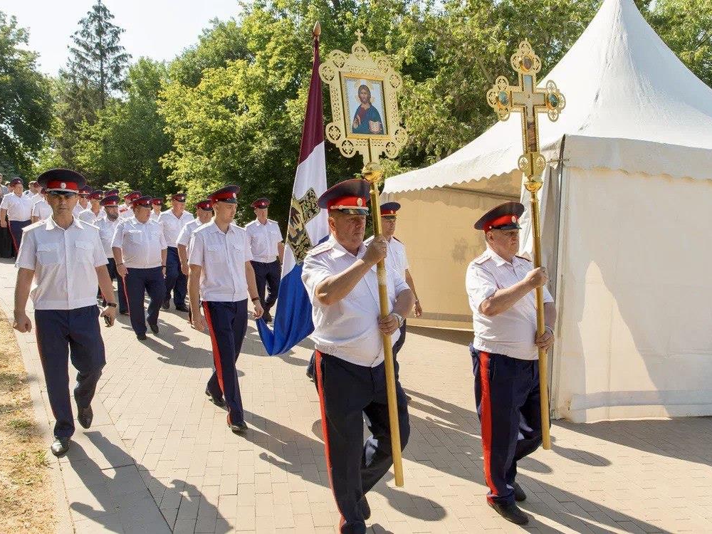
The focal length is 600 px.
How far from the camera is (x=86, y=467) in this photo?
447 centimetres

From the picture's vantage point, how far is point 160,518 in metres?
3.76

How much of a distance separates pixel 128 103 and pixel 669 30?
119ft

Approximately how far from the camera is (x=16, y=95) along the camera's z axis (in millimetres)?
34973

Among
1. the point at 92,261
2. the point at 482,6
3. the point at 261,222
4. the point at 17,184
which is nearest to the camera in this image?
the point at 92,261

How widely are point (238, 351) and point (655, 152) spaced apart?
14.6 ft

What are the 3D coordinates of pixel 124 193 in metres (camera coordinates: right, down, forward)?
(-11.57, -3.69, 30.38)

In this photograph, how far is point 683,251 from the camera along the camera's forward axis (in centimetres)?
609

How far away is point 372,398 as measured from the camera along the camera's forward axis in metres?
3.40

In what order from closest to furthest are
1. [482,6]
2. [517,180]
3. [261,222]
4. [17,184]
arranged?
1. [517,180]
2. [261,222]
3. [17,184]
4. [482,6]

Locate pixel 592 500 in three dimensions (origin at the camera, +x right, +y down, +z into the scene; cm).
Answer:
(165, 164, 421)

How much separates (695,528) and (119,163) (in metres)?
44.1

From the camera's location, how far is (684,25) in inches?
843

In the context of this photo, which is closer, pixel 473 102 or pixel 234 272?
pixel 234 272

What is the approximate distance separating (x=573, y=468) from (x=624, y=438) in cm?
108

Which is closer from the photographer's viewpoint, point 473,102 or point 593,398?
point 593,398

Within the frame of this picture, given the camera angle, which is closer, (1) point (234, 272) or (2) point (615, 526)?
(2) point (615, 526)

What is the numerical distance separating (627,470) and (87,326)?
14.6 feet

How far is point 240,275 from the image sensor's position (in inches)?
223

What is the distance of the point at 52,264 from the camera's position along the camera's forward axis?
186 inches

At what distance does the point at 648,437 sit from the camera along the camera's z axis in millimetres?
5583

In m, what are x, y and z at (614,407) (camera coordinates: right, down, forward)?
(2.57, 1.40, 5.97)

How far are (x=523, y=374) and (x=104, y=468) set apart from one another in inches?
122
